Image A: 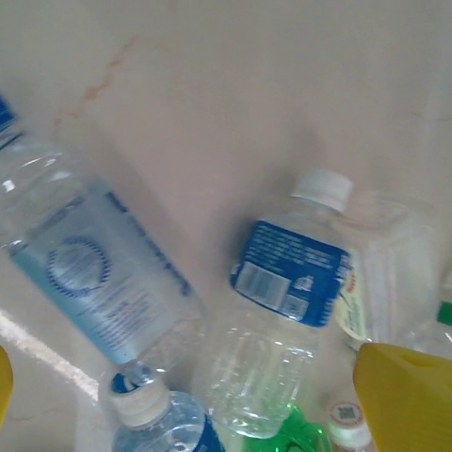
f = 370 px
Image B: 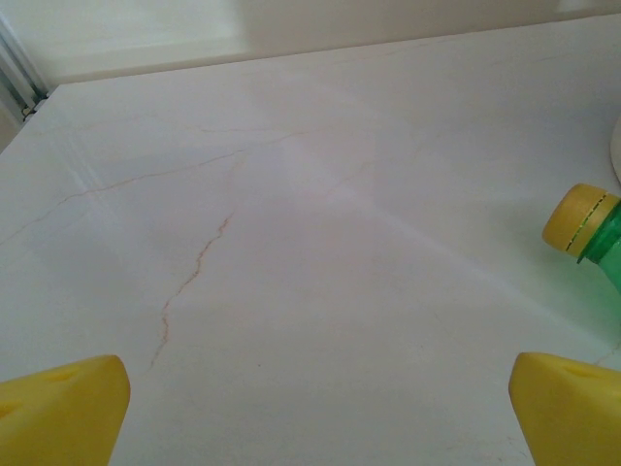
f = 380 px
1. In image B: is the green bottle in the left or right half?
right
